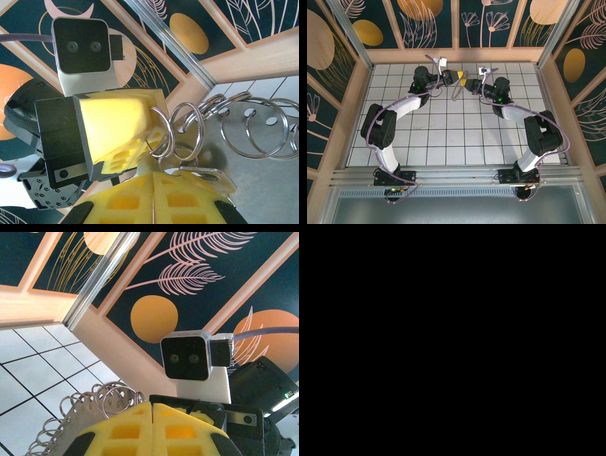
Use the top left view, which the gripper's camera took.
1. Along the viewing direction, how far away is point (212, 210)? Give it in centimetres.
5.8
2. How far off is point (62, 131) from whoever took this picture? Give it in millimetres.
137
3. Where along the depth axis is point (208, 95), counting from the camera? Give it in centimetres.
75.2
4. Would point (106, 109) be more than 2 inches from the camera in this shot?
yep
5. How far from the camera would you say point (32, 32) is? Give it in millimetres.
629
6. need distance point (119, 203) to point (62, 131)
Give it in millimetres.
89
